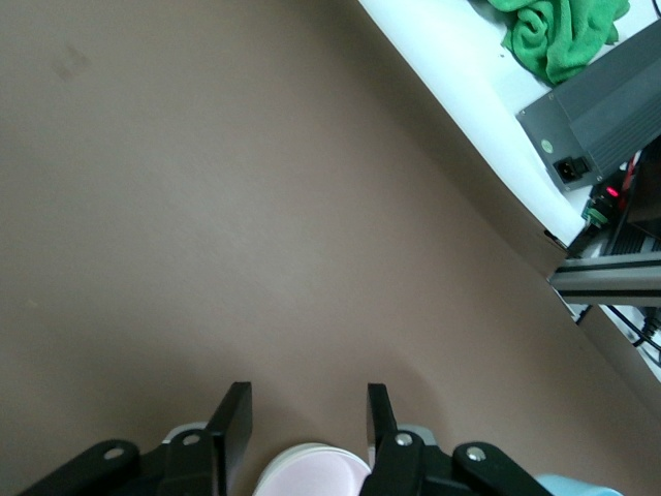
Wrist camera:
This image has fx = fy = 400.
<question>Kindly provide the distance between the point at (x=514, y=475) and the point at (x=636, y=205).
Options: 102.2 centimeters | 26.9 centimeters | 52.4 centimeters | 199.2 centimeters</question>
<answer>52.4 centimeters</answer>
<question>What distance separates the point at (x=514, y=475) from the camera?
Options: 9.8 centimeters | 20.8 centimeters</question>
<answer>9.8 centimeters</answer>
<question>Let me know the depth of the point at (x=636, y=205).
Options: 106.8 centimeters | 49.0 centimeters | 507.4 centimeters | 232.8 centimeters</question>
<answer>49.0 centimeters</answer>
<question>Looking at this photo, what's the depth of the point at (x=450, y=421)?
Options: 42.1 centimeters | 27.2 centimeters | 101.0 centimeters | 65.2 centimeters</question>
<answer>42.1 centimeters</answer>
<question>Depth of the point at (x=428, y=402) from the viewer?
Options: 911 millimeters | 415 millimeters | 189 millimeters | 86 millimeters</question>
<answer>415 millimeters</answer>
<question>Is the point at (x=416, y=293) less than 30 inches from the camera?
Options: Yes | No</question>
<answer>Yes</answer>
